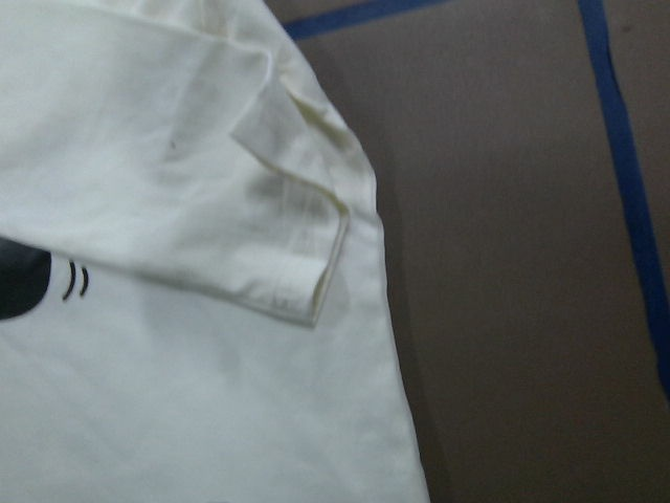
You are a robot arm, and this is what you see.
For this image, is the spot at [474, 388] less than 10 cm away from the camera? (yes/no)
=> No.
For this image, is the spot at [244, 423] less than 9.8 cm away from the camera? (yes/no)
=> No.
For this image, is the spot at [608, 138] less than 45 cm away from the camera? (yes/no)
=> Yes.
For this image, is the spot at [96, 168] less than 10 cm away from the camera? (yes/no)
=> No.
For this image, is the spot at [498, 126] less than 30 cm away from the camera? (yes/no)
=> Yes.
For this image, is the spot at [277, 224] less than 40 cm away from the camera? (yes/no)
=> Yes.
